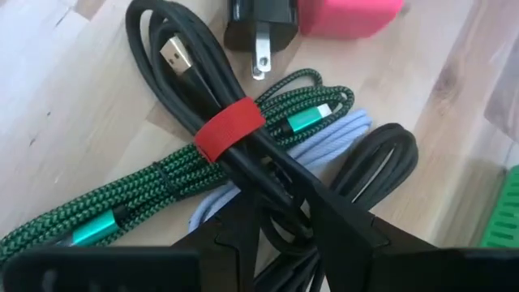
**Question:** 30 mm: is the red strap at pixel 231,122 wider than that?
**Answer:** no

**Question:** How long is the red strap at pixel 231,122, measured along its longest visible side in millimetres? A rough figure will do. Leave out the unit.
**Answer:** 27

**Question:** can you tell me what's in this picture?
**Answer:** a black gripper is over a pile of bundled black, green and light blue cables on a wooden surface, with a black plug, a pink object and something green nearby.

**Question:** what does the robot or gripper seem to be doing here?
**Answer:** picking up or sorting cables

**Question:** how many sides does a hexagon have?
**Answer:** a hexagon has six sides.

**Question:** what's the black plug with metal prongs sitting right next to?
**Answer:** a pink block-like object

